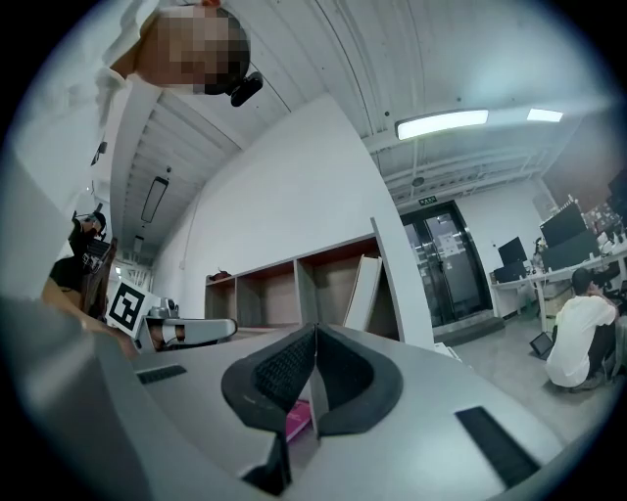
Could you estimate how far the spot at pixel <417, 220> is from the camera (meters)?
Somewhere near 2.855 m.

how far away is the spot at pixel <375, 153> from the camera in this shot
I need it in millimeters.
It's roughly 1718 mm from the lens.

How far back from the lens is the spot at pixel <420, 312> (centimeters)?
Approximately 36.1 cm.

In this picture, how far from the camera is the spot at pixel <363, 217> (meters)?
Close to 0.529 m.

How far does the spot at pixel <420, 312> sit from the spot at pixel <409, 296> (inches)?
They're about 2.4 in apart.

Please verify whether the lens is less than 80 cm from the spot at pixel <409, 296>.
yes

